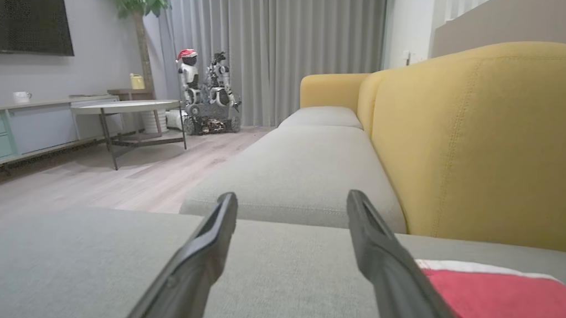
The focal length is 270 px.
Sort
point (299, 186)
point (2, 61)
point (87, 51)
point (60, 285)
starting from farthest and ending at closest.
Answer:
point (87, 51)
point (2, 61)
point (299, 186)
point (60, 285)

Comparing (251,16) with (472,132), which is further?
(251,16)

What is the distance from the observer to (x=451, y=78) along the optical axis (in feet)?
1.684

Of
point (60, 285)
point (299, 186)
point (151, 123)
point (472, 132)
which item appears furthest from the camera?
point (151, 123)

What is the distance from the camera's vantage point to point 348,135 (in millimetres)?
1310

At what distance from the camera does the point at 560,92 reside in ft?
1.347

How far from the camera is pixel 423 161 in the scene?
1.863ft

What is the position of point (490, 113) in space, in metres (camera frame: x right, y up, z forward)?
(0.343, 0.076, 0.444)

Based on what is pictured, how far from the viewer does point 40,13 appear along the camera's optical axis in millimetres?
2238

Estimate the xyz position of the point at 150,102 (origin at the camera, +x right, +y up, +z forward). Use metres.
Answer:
(-1.054, 0.447, 2.227)

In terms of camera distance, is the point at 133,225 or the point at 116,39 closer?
the point at 133,225

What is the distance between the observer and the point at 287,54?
3654 millimetres

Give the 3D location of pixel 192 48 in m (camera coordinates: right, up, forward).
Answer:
(-1.228, 1.501, 3.842)

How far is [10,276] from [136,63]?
363.5 centimetres

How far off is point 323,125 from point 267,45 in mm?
2474

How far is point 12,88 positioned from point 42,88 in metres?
0.241

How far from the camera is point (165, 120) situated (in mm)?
3651

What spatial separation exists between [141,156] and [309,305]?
2477 millimetres

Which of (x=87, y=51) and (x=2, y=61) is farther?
(x=87, y=51)

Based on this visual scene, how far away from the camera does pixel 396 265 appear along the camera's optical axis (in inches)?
2.78

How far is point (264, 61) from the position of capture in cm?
373.4

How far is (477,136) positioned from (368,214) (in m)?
0.477

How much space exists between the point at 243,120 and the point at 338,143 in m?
3.013
